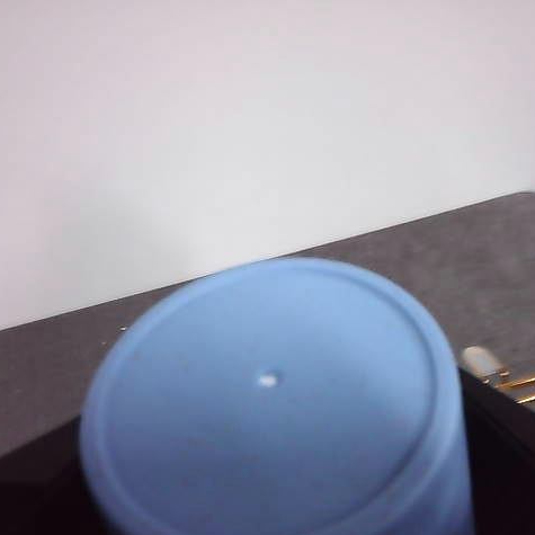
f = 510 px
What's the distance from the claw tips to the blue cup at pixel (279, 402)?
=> 62 millimeters
